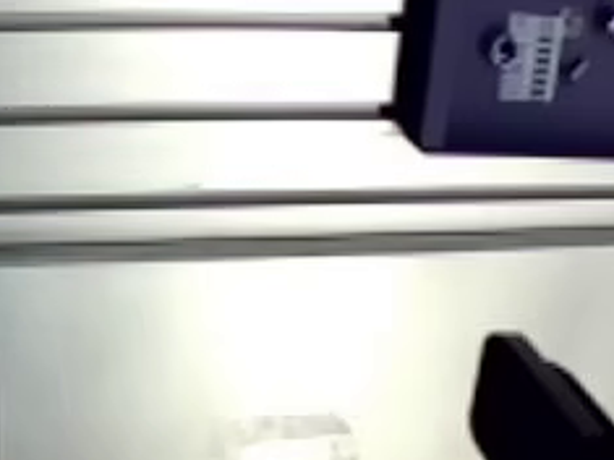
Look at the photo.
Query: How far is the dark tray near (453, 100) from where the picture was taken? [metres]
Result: Depth: 0.556 m.
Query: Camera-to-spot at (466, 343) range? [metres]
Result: The depth is 0.622 m.
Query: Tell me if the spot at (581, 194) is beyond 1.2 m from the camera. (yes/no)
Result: no
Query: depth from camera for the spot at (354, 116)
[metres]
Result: Maybe 0.555 m.
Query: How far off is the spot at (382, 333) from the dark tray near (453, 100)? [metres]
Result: approx 0.145 m
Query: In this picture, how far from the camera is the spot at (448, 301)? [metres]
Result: It's about 0.606 m away.
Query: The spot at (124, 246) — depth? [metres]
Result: 0.545 m, roughly.
